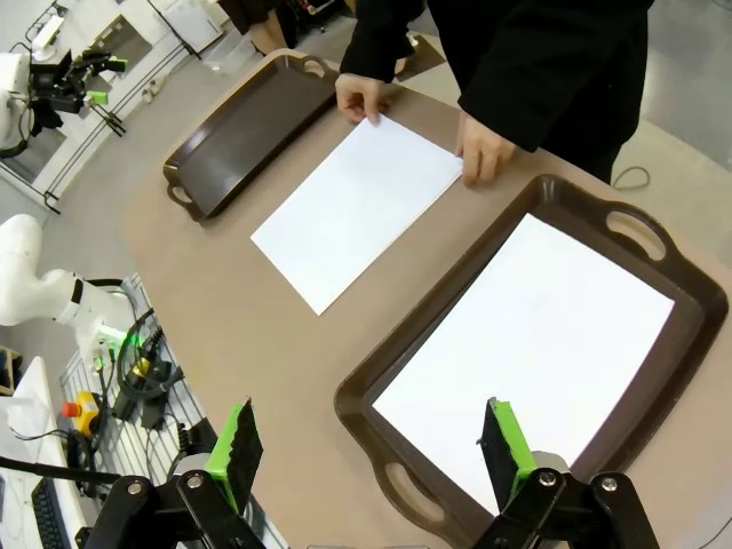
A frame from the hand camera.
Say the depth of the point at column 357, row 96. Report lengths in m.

0.647 meters

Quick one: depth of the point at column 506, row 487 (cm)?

10.3 centimeters

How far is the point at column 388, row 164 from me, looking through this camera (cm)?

60.9 centimeters

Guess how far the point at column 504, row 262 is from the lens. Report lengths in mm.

468 millimeters

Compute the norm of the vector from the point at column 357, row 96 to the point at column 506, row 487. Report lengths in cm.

66.4 centimeters

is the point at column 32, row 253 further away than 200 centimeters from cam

no

